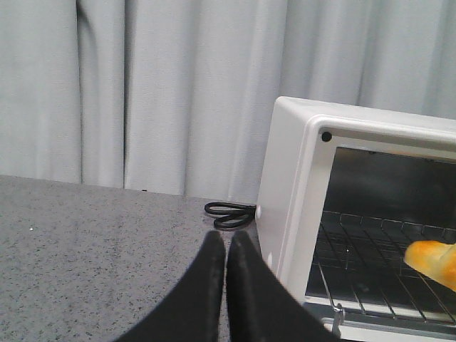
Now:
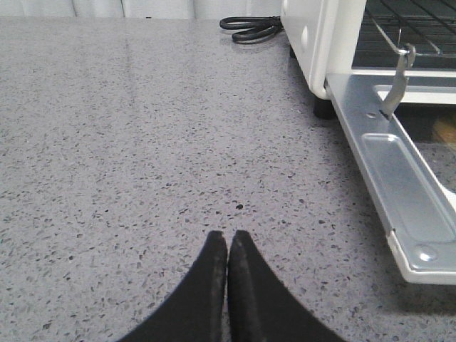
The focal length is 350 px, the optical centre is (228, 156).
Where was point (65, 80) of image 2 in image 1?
[64, 261]
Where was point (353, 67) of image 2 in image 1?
[307, 293]
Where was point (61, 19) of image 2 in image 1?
[68, 186]
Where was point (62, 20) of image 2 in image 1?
[68, 187]
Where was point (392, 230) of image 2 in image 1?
out of view
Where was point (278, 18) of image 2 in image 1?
[254, 207]
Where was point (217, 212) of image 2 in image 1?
out of view
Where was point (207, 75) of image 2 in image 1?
hidden
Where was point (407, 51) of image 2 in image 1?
[339, 309]
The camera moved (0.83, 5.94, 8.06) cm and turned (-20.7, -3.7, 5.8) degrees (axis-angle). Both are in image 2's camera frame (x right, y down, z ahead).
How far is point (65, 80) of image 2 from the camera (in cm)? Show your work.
In image 1: (64, 261)
Lens distortion: small
Corrected for the turn = (64, 261) rotated by (20.7, 3.7, -5.8) degrees = (102, 144)
Shift in y = 144 - 80 = 64 px
Pixels from centre = 144 - 156 = -12 px
Depth = (focal length * move down - pixels from centre * move ahead) / shift = (350 * 5.94 - (-12) * 8.06) / 64 = (2079 - (-96.72)) / 64 = 2175.72 / 64 = 34.0 cm
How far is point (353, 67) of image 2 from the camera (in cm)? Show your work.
In image 1: (307, 293)
Lens distortion: small
Corrected for the turn = (307, 293) rotated by (20.7, 3.7, -5.8) degrees = (332, 152)
Shift in y = 152 - 67 = 85 px
Pixels from centre = 152 - 156 = -4 px
Depth = (focal length * move down - pixels from centre * move ahead) / shift = (350 * 5.94 - (-4) * 8.06) / 85 = (2079 - (-32.24)) / 85 = 2111.24 / 85 = 24.8 cm
